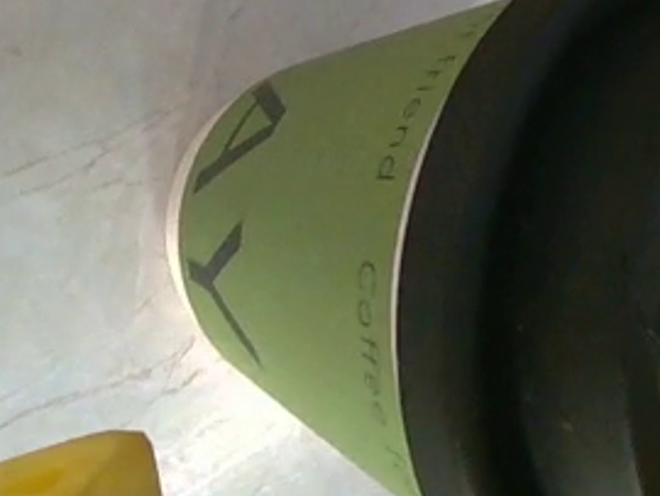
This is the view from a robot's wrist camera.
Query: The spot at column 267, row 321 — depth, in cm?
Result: 13.3
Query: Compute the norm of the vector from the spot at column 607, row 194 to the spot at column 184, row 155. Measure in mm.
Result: 118
